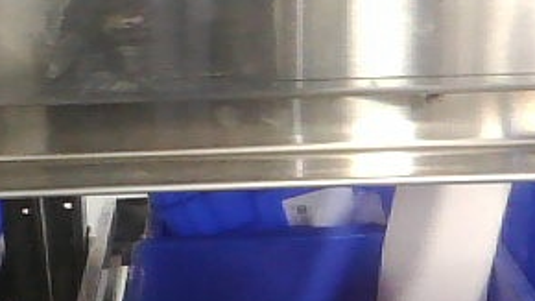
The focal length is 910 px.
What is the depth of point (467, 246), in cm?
84.7
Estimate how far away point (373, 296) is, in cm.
89.7
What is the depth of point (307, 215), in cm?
93.9
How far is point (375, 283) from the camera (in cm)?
89.2
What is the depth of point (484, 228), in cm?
84.3
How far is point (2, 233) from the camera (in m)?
1.246
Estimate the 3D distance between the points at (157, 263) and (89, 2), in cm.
65.3
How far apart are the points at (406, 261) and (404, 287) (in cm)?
2.6
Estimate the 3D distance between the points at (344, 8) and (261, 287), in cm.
66.3
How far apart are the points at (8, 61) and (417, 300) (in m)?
0.682
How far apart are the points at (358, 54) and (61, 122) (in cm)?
10.6
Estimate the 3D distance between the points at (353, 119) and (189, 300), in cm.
62.8
